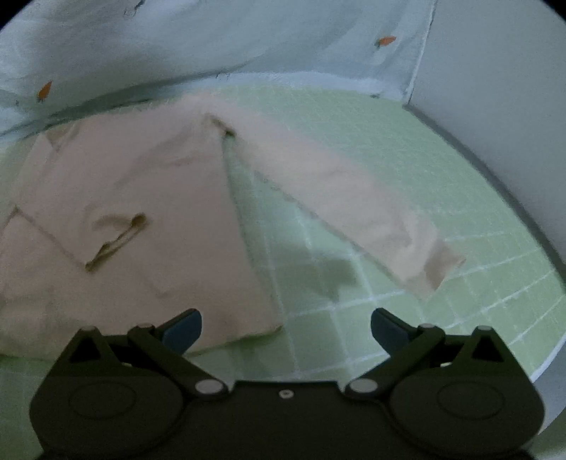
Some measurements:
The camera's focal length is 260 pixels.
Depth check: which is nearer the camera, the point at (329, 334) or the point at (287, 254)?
The point at (329, 334)
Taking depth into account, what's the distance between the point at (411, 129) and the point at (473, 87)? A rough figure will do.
8 in
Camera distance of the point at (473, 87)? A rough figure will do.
15 in
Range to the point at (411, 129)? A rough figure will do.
18 in
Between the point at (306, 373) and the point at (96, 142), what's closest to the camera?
The point at (306, 373)
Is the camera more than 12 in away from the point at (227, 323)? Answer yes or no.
No
